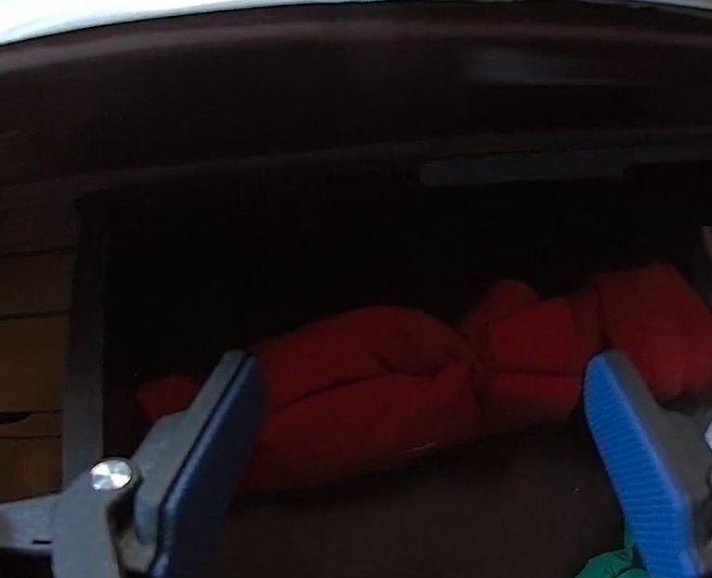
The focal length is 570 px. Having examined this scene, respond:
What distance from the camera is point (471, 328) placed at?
180 mm

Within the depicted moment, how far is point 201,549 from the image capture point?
0.085 meters

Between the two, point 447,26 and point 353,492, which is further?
point 353,492

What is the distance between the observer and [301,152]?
0.489 feet

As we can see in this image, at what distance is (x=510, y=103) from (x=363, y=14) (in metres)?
0.052

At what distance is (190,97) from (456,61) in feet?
0.207

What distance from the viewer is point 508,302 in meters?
0.185

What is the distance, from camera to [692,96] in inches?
5.97

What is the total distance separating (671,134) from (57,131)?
190mm

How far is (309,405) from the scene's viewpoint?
161mm

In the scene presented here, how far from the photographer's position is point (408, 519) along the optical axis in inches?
7.03

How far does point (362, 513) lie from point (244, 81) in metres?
0.136

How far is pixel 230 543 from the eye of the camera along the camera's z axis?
169mm

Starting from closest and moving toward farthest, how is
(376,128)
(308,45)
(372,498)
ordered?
1. (308,45)
2. (376,128)
3. (372,498)

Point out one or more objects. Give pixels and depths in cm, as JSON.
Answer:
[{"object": "red roll", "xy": [439, 379], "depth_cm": 17.1}]

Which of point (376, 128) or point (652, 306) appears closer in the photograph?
point (376, 128)

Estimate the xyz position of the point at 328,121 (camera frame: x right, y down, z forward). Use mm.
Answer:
(-7, -42, 139)

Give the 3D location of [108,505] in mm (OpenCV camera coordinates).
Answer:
(-38, 34, 78)
